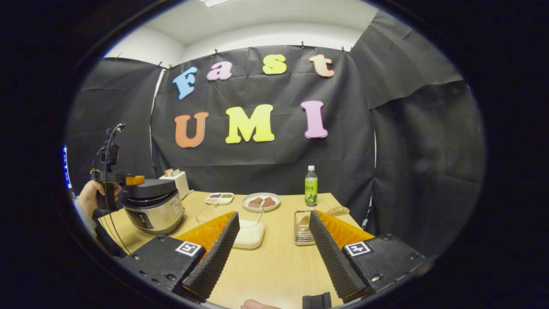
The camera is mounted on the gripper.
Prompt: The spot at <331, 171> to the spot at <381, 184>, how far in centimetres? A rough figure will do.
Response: 41 cm

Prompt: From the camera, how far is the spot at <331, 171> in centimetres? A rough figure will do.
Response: 93 cm

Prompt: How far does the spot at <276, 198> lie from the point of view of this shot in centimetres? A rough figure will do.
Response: 72 cm

